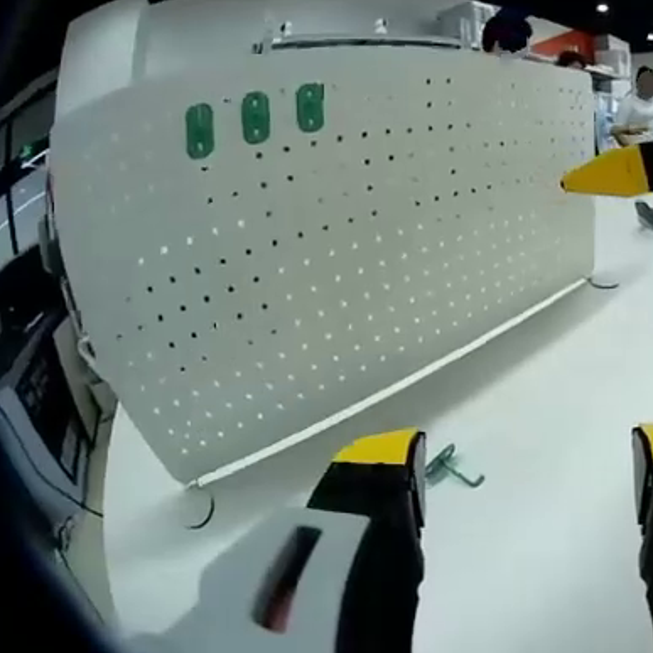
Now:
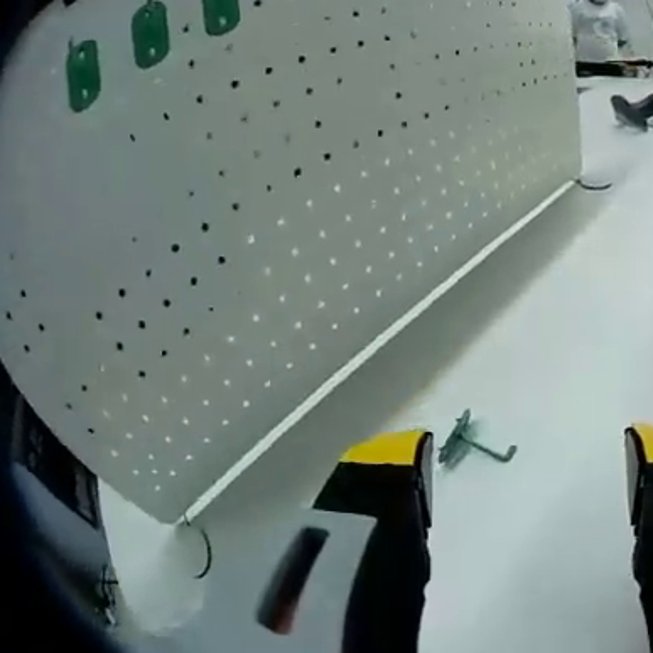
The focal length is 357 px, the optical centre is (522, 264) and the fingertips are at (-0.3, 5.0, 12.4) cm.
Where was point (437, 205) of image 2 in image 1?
[454, 289]
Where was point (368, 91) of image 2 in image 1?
[413, 191]
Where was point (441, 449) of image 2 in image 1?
[423, 470]
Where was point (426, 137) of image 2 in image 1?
[454, 232]
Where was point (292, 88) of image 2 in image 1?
[356, 183]
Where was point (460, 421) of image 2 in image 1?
[444, 451]
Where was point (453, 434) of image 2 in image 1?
[436, 458]
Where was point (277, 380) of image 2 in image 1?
[289, 405]
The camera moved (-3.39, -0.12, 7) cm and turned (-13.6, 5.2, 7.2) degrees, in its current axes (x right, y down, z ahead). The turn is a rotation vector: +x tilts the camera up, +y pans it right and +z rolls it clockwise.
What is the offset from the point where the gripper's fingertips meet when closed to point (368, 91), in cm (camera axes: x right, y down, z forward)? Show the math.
In image 1: (413, 191)
Lens distortion: too large to triangulate
Estimated depth ≈ 23.4 cm
Right of the camera ≈ -11.9 cm
Down from the camera ≈ -13.3 cm
Offset = (right, down, depth) − fingertips = (-11.9, -13.3, 23.4) − (-0.3, 5.0, 12.4) = (-11.6, -18.3, 11.0) cm
Is that point where the fingertips would close? no
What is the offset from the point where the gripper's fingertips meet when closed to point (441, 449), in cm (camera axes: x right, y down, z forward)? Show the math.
In image 1: (423, 470)
Lens distortion: too large to triangulate
Estimated depth ≈ 21.0 cm
Right of the camera ≈ -5.4 cm
Down from the camera ≈ 12.3 cm
Offset = (right, down, depth) − fingertips = (-5.4, 12.3, 21.0) − (-0.3, 5.0, 12.4) = (-5.1, 7.3, 8.6) cm
Is that point where the fingertips would close? no
